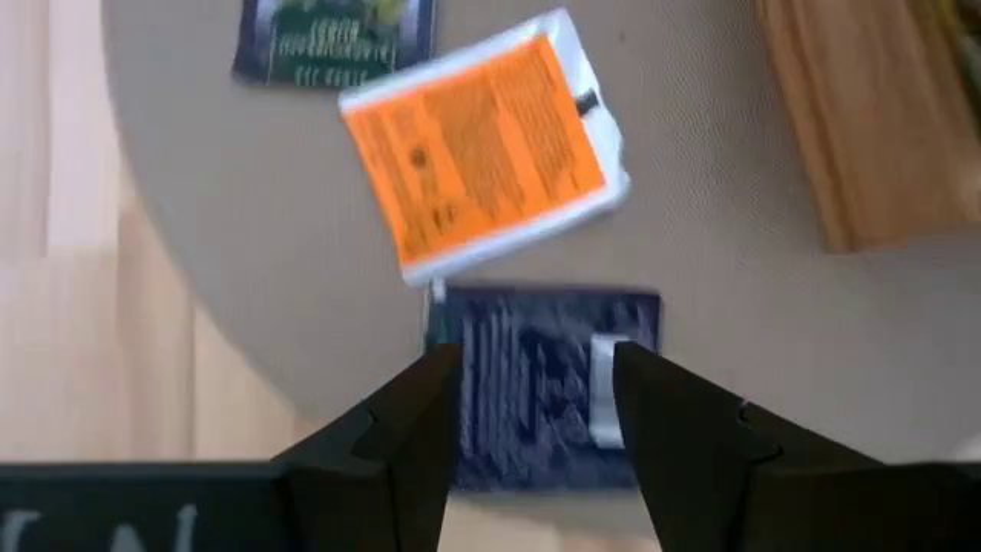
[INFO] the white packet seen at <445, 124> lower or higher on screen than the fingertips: higher
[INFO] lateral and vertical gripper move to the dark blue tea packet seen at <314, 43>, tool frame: left: 7.0 cm and up: 7.3 cm
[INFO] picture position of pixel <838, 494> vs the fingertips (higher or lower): lower
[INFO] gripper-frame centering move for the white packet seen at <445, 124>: left: 2.6 cm and up: 4.8 cm
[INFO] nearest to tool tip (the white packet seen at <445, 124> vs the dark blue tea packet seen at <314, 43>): white packet
